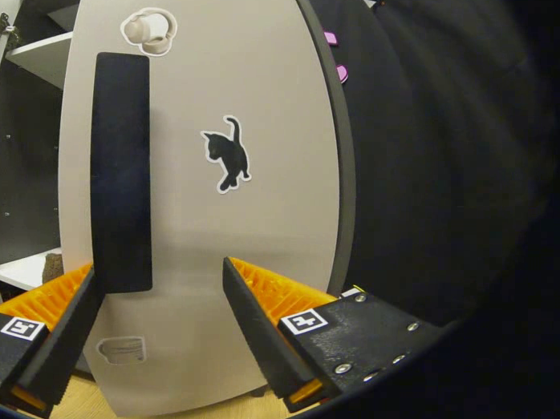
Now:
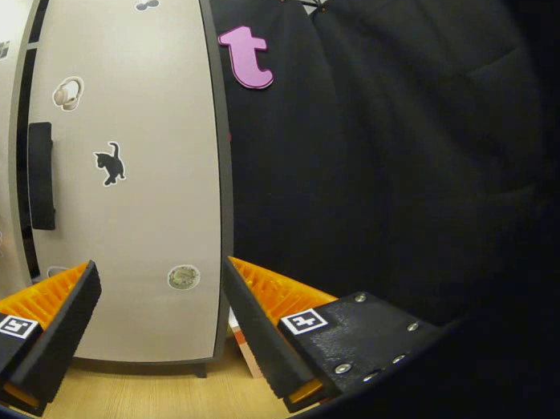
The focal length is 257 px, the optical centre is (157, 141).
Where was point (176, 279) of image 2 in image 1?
hidden
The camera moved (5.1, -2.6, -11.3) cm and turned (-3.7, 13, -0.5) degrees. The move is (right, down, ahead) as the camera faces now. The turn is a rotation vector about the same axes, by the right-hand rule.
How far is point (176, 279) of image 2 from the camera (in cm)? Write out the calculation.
In image 1: hidden, so can't triangulate
Depth ≈ 31.1 cm
